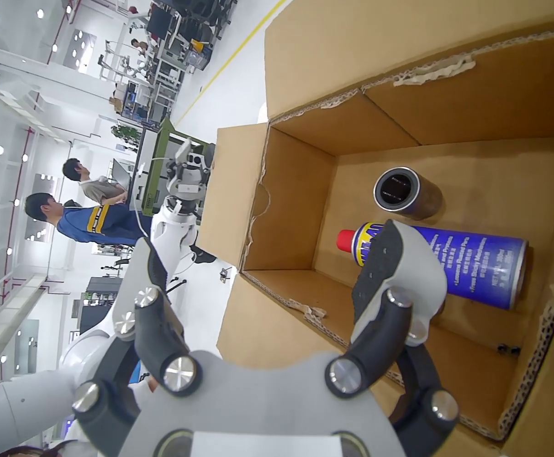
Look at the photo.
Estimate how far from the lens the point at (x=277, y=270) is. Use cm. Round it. 36 cm
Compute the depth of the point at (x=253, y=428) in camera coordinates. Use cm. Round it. 5 cm
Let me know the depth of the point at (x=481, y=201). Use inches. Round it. 9 in
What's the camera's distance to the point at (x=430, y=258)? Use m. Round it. 0.08 m
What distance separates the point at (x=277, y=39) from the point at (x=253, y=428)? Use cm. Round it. 37 cm
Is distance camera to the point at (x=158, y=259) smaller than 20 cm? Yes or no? Yes
